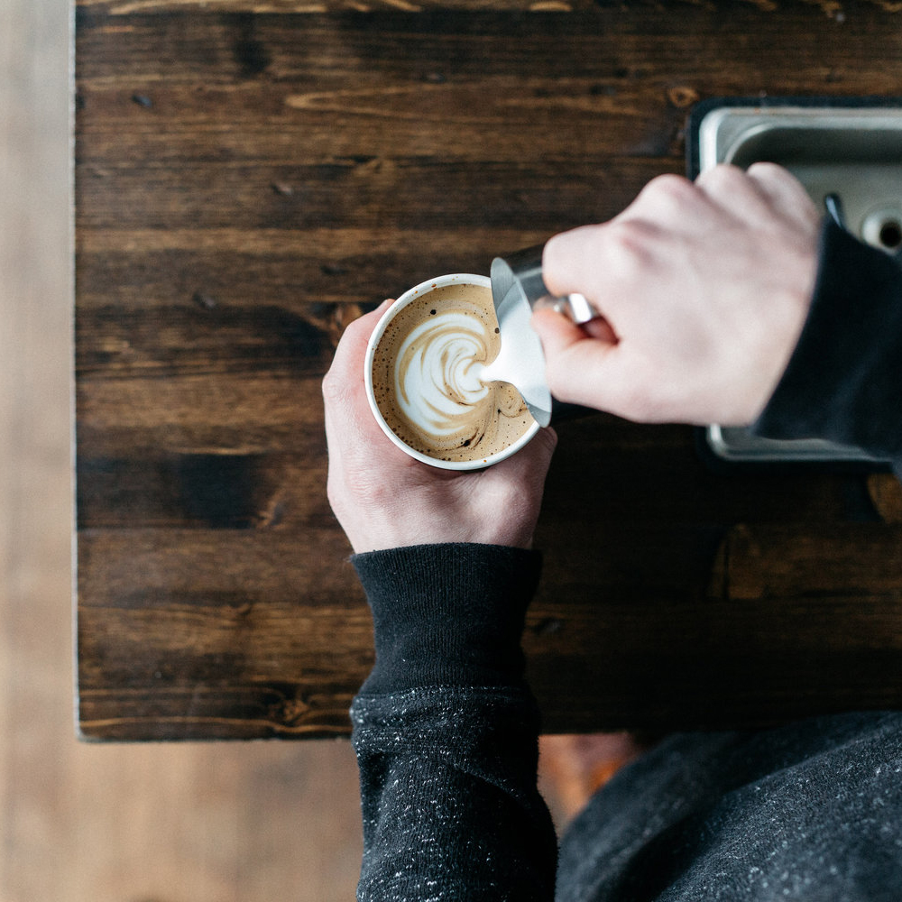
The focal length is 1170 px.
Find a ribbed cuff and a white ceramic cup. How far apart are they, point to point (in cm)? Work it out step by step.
Ribbed cuff: pixel (446, 614), depth ≈ 59.0 cm
White ceramic cup: pixel (372, 397), depth ≈ 55.9 cm
Offset across the image ≈ 11.4 cm
Depth offset = 59.0 − 55.9 = 3.1 cm
Straight-line distance = √(offset across the image² + depth offset²) = √(11.4² + 3.1²) = 11.8 cm
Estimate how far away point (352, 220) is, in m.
0.660
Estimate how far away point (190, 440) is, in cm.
66.2
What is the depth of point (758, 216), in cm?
47.6
